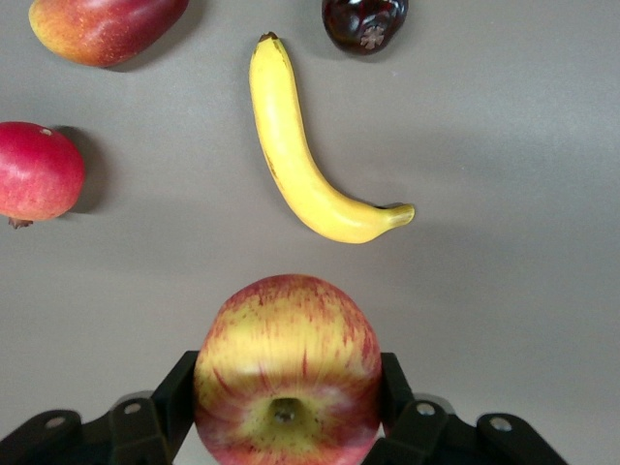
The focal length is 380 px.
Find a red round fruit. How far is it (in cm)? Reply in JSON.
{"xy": [40, 172], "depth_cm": 28.2}
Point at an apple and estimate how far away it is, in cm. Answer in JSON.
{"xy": [286, 368], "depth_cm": 12.1}
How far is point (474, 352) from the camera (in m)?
0.386
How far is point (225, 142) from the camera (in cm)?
33.3
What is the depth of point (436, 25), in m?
0.298
